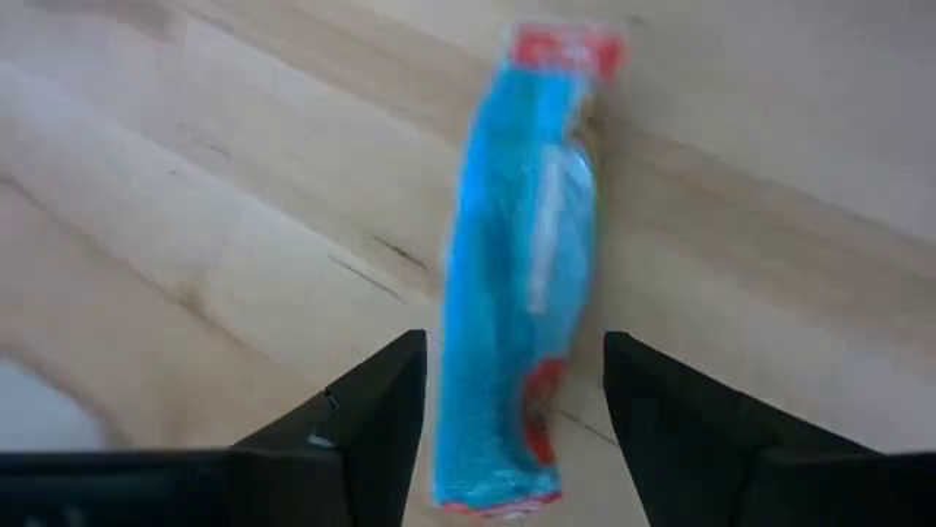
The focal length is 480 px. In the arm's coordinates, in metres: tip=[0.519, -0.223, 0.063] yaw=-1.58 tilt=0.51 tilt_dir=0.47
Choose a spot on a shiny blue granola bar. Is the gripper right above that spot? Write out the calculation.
Shiny blue granola bar: at (519, 278)
Spot straight below the gripper: (520, 348)
Error right in the picture ≈ 0.001 m
Error up in the picture ≈ 0.017 m
Picture right, in the arm's axes = (cos(yaw), sin(yaw)) = (cos(-1.58), sin(-1.58)) = (-0.009, -1.000)
Picture up, in the arm's axes = (-sin(yaw), cos(yaw)) = (1.000, -0.009)
Move = error right × picture right + error up × picture up = 0.001 × (-0.009, -1.000) + 0.017 × (1.000, -0.009) = (0.017, -0.001) m
New position = tip + move = (0.519, -0.223) + (0.017, -0.001) = (0.536, -0.224) m
Length of the move = √(0.017² + (-0.001)²) = 0.017 m
Lined up (within 0.02 m)? 0.017 < 0.02, so yes
